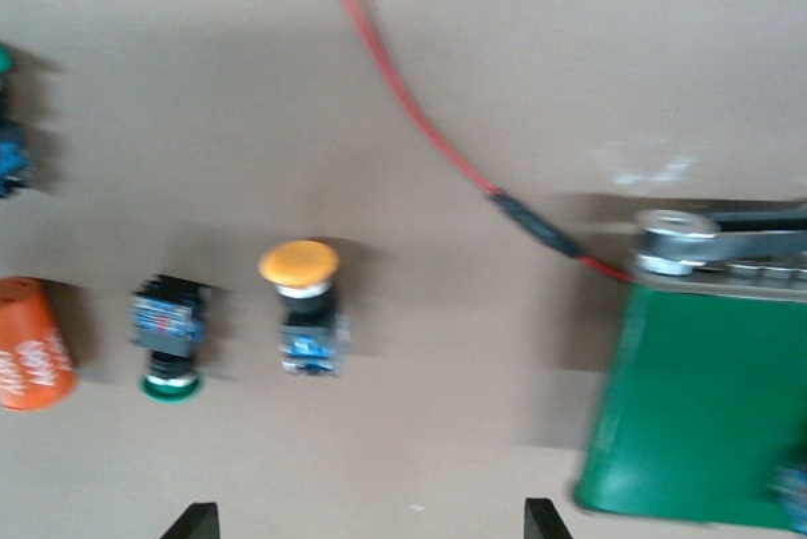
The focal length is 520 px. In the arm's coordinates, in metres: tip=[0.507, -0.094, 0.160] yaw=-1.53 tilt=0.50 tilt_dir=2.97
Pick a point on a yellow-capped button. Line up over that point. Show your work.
Yellow-capped button: pixel (294, 264)
Where the gripper would land: (420, 264)
Error right in the picture ≈ -0.066 m
Error up in the picture ≈ 0.014 m
Picture right, in the arm's axes = (cos(yaw), sin(yaw)) = (cos(-1.53), sin(-1.53)) = (0.041, -0.999)
Picture up, in the arm's axes = (-sin(yaw), cos(yaw)) = (0.999, 0.041)
Move = error right × picture right + error up × picture up = -0.066 × (0.041, -0.999) + 0.014 × (0.999, 0.041) = (0.011, 0.067) m
New position = tip + move = (0.507, -0.094) + (0.011, 0.067) = (0.518, -0.027) m
Distance to move = √(0.011² + 0.067²) = 0.068 m
Lined up to begin with (within 0.02 m)? 0.068 ≥ 0.02, so no
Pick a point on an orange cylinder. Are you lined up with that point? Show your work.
Orange cylinder: pixel (22, 353)
Where the gripper would land: (420, 264)
Error right in the picture ≈ -0.252 m
Error up in the picture ≈ -0.052 m
Picture right, in the arm's axes = (cos(yaw), sin(yaw)) = (cos(-1.53), sin(-1.53)) = (0.041, -0.999)
Picture up, in the arm's axes = (-sin(yaw), cos(yaw)) = (0.999, 0.041)
Move = error right × picture right + error up × picture up = -0.252 × (0.041, -0.999) + (-0.052) × (0.999, 0.041) = (-0.062, 0.250) m
New position = tip + move = (0.507, -0.094) + (-0.062, 0.250) = (0.445, 0.156) m
Distance to move = √((-0.062)² + 0.250²) = 0.258 m
Lined up (within 0.02 m)? 0.258 ≥ 0.02, so no
